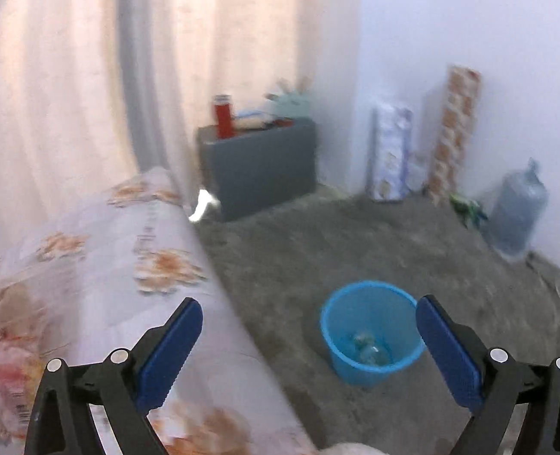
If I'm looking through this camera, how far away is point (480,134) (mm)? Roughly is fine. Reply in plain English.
Point (480,134) sits about 944 millimetres away.
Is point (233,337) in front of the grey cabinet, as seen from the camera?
Yes.
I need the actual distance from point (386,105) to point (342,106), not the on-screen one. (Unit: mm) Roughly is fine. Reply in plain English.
Roughly 200 millimetres.
